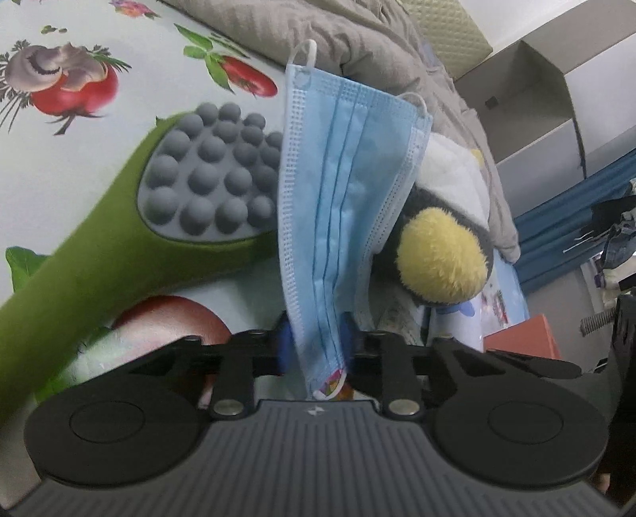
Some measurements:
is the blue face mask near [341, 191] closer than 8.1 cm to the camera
Nope.
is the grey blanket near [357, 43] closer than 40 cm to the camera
Yep.
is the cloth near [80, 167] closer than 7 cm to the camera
Nope.
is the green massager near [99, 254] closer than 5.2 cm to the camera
Nope.
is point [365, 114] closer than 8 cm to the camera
Nope.
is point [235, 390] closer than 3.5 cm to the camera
Nope.
